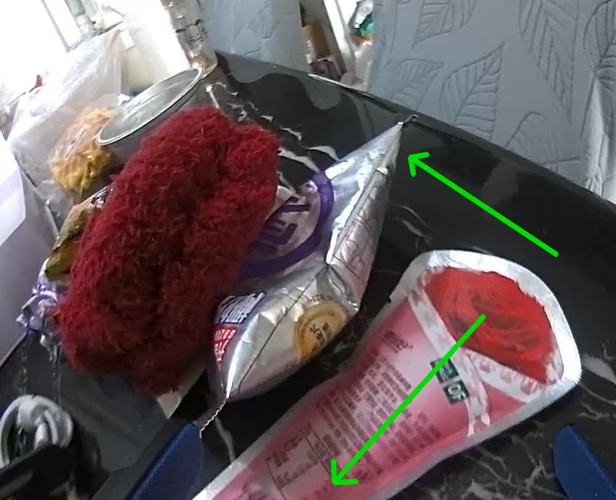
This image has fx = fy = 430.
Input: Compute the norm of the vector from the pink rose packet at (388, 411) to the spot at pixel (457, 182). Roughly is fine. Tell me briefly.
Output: Approximately 12 cm.
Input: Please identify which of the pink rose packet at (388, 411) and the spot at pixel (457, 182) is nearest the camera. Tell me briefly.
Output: The pink rose packet at (388, 411) is in front.
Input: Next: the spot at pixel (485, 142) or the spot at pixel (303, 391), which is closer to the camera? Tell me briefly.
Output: It looks like the spot at pixel (303, 391) is nearer.
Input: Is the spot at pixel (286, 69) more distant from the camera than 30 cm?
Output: yep
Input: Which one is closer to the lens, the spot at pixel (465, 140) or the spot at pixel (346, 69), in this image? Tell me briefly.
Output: It's the spot at pixel (465, 140).
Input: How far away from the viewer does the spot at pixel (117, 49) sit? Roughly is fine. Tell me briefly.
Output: It's roughly 42 cm from the lens.
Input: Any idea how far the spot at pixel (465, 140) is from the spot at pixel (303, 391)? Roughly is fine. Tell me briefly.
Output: I get 16 cm.
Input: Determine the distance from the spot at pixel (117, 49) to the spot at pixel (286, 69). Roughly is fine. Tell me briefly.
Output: It comes to 21 cm.
